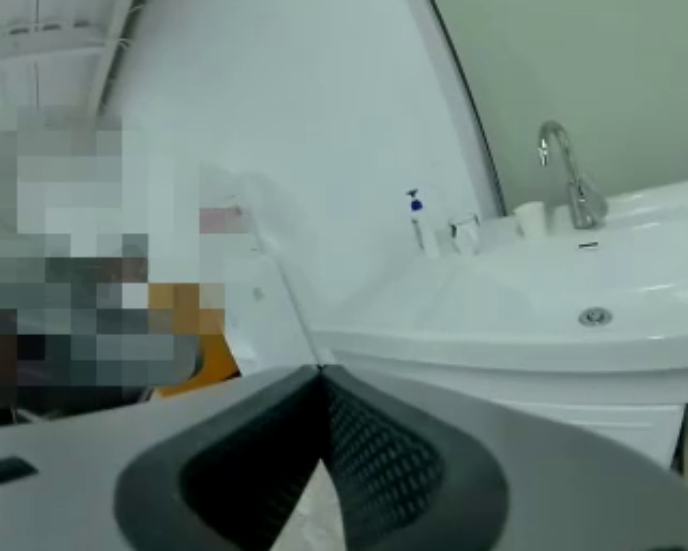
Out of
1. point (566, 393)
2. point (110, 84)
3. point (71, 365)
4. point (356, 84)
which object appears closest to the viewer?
point (71, 365)

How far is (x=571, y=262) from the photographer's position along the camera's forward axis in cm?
65.8

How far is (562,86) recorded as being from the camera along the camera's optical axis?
2.292ft

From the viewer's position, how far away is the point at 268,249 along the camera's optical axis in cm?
158.4

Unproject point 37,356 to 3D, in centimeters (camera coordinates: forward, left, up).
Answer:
(12.9, 15.5, -5.0)

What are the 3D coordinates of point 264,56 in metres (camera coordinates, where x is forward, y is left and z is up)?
(1.089, 0.319, 0.873)

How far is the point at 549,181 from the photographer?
840 mm

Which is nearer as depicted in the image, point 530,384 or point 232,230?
point 530,384

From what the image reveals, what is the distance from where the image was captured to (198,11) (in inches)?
47.64

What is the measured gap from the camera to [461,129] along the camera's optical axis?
2.739 feet

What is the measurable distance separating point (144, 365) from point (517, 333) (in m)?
0.44

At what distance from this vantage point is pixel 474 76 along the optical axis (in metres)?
0.83

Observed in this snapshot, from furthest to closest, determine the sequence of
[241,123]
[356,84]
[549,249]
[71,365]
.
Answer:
[241,123] > [356,84] > [549,249] > [71,365]

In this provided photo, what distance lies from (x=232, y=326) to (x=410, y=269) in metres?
0.96

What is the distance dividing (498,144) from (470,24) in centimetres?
38.0

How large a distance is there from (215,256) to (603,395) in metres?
1.42

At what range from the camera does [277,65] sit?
107.0 centimetres

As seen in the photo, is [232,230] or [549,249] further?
[232,230]

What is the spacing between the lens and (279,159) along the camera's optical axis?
1.28m

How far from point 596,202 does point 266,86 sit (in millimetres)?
1210

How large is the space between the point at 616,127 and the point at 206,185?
5.025ft

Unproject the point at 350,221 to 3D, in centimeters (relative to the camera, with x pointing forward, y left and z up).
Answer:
(118.4, -2.5, 19.7)

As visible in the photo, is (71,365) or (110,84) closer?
(71,365)
